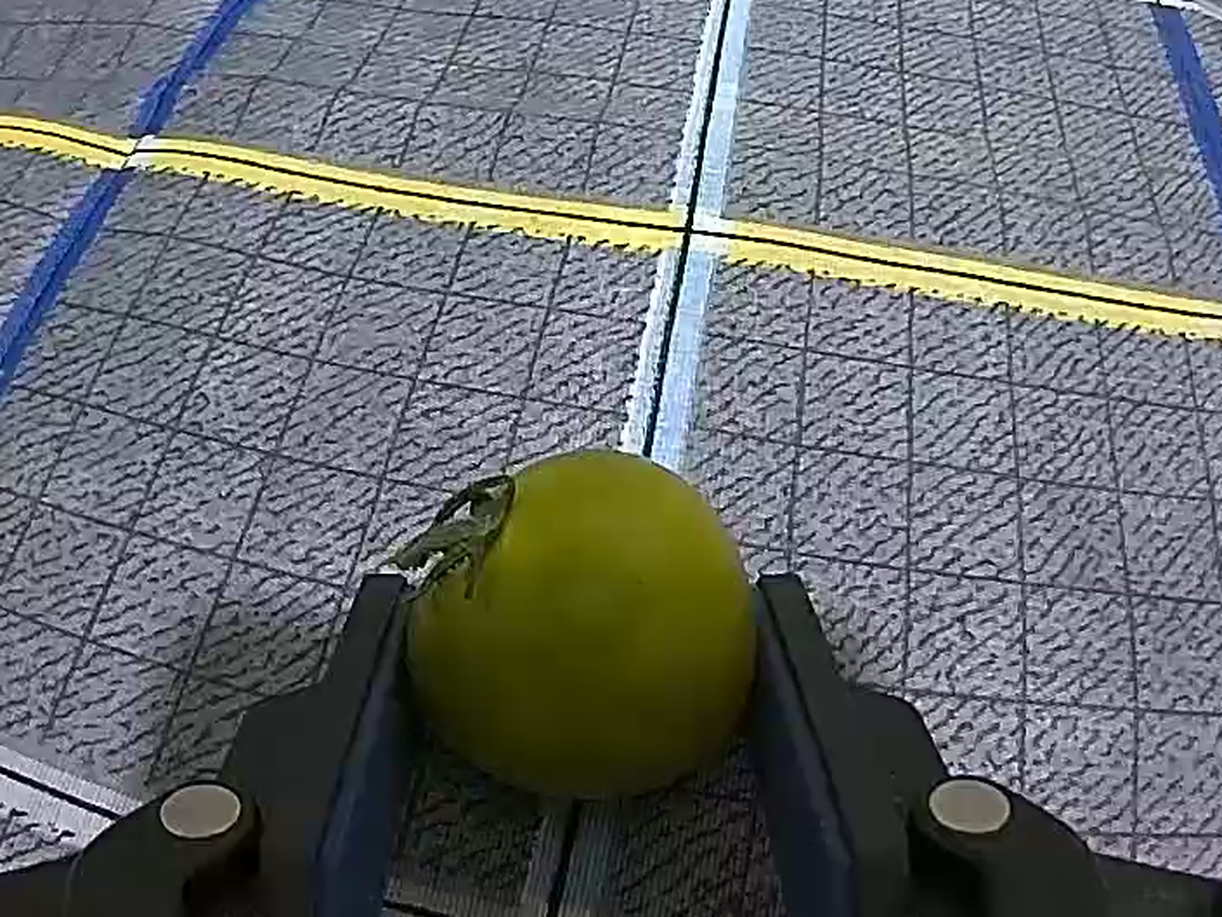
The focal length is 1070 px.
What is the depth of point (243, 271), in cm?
16.6
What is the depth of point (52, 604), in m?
0.128
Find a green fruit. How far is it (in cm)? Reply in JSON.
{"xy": [586, 607], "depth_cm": 9.7}
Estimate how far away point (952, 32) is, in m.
0.209
